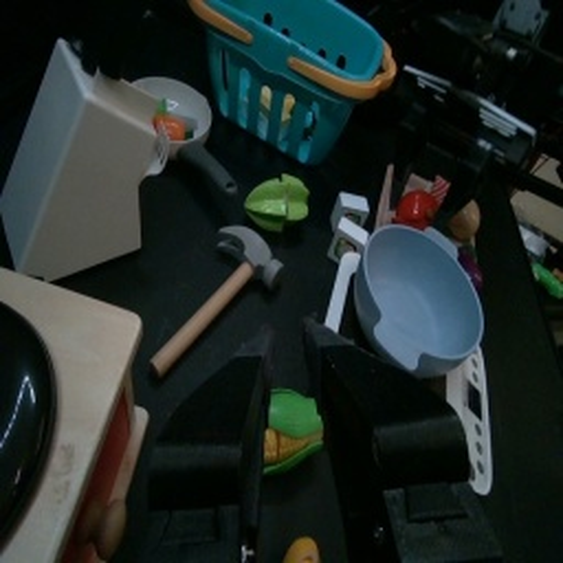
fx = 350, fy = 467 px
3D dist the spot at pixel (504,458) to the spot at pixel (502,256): 275mm.
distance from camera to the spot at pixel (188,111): 476mm.
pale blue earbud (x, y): Not in this picture.
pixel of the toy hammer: (216,306)
